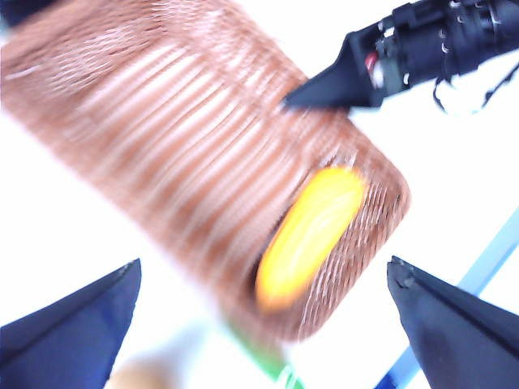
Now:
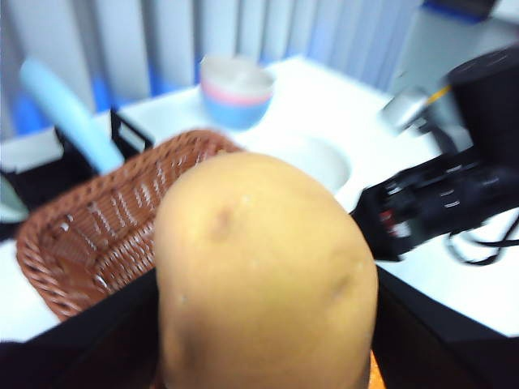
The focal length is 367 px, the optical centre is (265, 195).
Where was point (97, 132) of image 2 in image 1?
out of view
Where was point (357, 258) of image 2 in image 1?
moved
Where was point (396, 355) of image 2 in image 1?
on the gripper
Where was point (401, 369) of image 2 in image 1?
on the gripper
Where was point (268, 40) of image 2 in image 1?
out of view
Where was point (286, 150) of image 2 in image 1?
out of view
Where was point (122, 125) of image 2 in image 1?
out of view
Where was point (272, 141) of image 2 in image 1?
out of view
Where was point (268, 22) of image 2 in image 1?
out of view
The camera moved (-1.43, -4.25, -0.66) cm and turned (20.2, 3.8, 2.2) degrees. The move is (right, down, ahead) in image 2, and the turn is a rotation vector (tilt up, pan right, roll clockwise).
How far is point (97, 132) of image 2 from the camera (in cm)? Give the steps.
Match in image 1: out of view, so can't triangulate
Depth ≈ 46.5 cm
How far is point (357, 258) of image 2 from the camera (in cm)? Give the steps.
Match in image 1: it moved, so can't triangulate
Depth ≈ 8.9 cm
